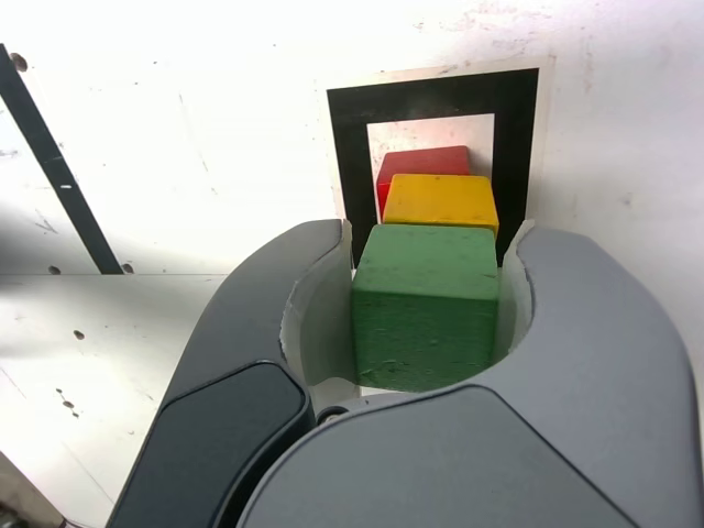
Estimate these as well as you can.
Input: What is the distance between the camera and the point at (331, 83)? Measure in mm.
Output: I'd say 208 millimeters.
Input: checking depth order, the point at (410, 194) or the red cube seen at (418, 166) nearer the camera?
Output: I'd say the point at (410, 194).
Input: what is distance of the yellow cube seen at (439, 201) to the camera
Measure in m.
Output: Close to 0.162 meters.
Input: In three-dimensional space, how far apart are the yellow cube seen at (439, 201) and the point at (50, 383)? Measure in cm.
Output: It comes to 42.7 centimeters.
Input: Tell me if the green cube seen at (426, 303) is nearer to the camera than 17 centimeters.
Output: Yes.
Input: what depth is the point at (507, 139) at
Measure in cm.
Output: Roughly 20.8 centimeters.
